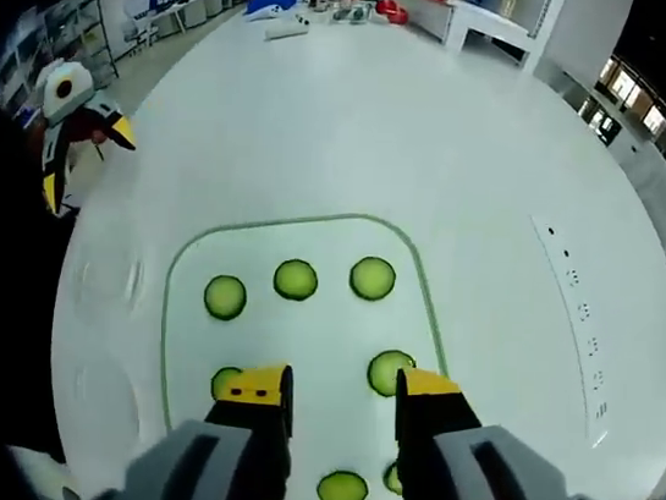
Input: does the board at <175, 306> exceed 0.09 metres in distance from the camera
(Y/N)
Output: Y
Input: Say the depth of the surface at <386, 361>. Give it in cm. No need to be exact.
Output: Maybe 15 centimetres.
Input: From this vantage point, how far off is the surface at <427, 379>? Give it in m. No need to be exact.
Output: 0.09 metres, roughly.
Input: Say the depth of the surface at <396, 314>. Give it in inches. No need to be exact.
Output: 7 inches, roughly.
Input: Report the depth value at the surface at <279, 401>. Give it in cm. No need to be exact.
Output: About 8 centimetres from the camera.
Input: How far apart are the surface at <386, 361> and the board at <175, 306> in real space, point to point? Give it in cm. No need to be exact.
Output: Roughly 16 centimetres in a straight line.
